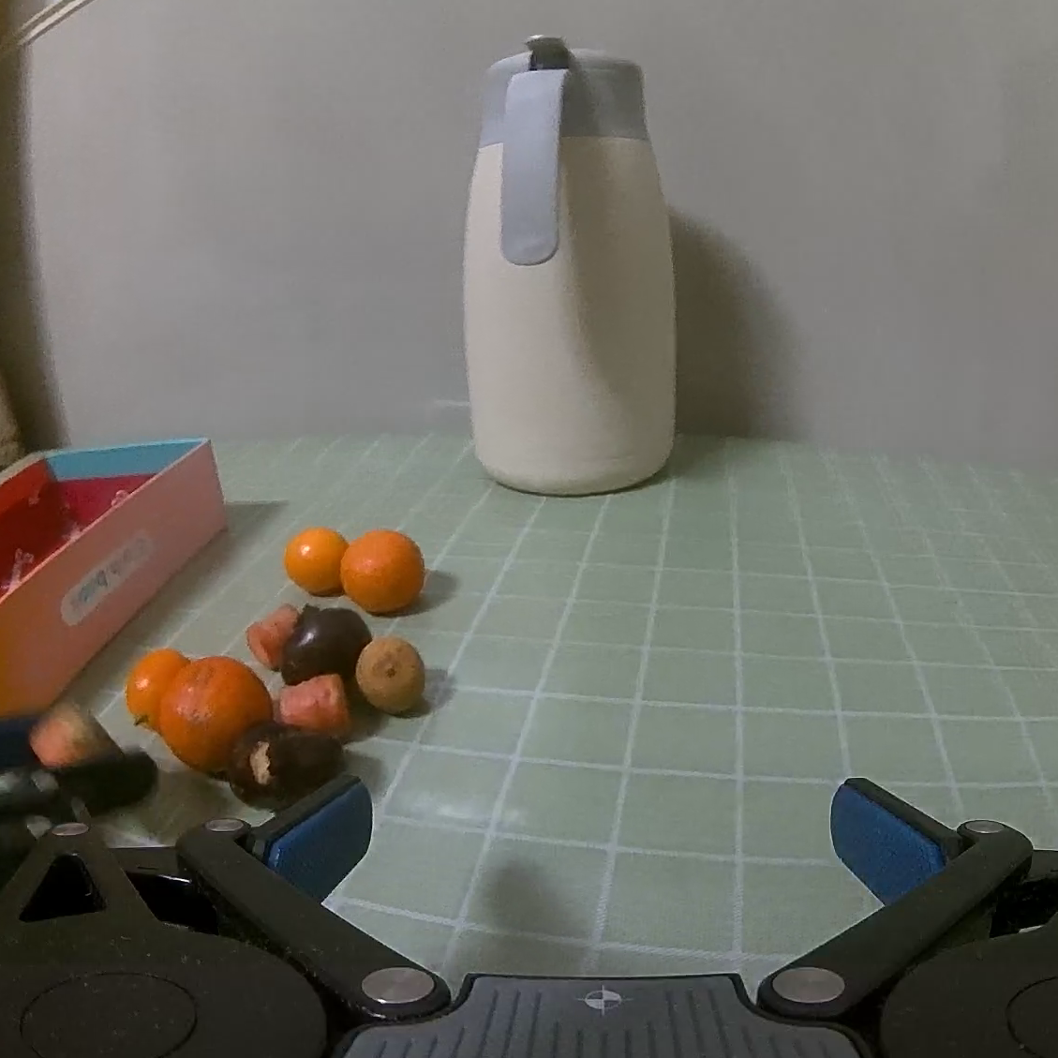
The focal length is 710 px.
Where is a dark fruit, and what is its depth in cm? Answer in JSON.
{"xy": [325, 641], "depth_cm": 24.2}
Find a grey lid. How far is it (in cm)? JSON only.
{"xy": [602, 92], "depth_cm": 30.3}
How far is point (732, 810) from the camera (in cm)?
21.2
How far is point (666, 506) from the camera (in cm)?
40.3
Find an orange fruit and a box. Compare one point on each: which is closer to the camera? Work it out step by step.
Orange fruit: pixel (382, 573), depth ≈ 29.7 cm
Box: pixel (81, 548), depth ≈ 26.3 cm
Compare the depths: 26.3 < 29.7
Answer: box
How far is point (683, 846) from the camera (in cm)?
20.1
